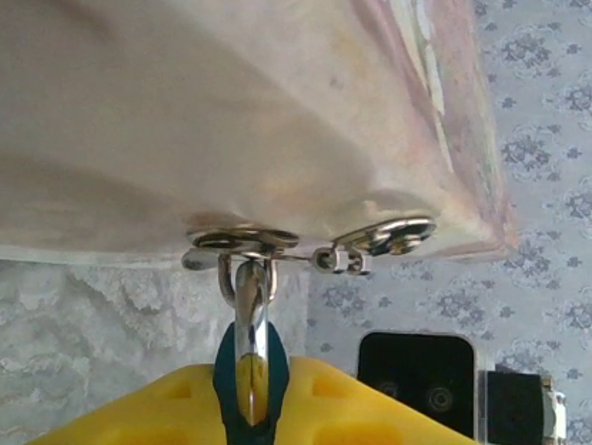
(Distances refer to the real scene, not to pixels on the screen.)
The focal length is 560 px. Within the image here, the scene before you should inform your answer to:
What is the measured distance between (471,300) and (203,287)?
1.319 feet

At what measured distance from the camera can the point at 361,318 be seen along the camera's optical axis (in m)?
0.67

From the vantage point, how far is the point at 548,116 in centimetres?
63.6

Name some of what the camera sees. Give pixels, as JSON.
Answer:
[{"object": "hasp ring", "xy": [238, 241]}]

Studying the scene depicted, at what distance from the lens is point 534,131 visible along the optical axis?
0.64m

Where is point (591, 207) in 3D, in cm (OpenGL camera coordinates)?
(31.2, 1.7, -62.3)

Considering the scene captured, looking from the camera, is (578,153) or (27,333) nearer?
(27,333)

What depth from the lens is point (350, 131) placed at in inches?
2.13

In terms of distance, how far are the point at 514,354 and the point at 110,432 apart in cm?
63.3

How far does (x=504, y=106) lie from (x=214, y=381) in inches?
24.92

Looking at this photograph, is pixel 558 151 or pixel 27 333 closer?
pixel 27 333

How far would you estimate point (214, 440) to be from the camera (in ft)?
0.22

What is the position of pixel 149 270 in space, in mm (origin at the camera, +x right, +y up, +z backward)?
(-71, -23, -267)

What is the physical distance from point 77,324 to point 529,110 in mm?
572

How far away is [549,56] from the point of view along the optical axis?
63.6cm

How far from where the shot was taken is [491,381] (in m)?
0.19

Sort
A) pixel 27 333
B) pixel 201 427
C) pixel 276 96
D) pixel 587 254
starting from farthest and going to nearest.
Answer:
pixel 587 254
pixel 27 333
pixel 201 427
pixel 276 96

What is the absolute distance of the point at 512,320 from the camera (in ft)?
2.09
